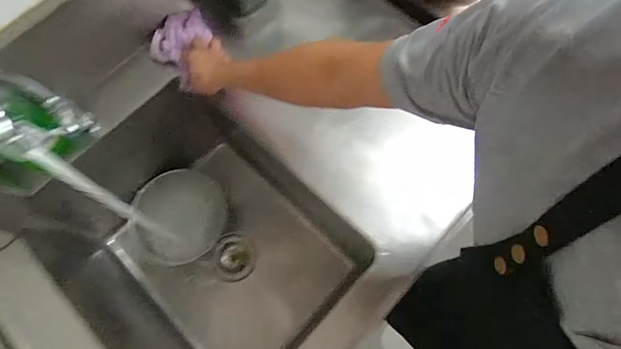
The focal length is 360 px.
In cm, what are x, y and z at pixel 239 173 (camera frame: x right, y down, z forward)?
(-18.7, -0.2, 94.4)

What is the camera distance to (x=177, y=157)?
86.2 centimetres

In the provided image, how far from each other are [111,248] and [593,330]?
3.088ft

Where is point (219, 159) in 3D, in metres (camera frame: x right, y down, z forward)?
(-0.235, -0.039, 0.927)

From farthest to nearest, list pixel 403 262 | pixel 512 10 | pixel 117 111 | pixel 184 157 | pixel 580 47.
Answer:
pixel 184 157
pixel 117 111
pixel 403 262
pixel 512 10
pixel 580 47

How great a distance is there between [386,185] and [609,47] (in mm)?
427

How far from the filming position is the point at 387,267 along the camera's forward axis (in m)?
0.578

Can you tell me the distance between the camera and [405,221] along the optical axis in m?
0.601

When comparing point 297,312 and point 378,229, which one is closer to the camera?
point 378,229

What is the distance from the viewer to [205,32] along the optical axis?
2.316 feet

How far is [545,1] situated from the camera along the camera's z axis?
234 mm

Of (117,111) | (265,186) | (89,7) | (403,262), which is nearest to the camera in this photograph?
(403,262)

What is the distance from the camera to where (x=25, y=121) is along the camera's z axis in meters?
0.567

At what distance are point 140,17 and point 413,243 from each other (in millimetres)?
702

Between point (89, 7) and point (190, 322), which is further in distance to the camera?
point (190, 322)

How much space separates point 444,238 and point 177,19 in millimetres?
625

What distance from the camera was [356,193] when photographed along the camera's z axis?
62.5cm

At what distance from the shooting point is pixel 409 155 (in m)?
0.616

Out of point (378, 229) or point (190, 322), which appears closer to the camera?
point (378, 229)

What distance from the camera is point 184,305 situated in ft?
2.784

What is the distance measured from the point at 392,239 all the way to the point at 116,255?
0.680 metres

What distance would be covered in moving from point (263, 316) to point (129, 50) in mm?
679

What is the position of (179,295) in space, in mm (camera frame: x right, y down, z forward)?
(-310, 287, 854)
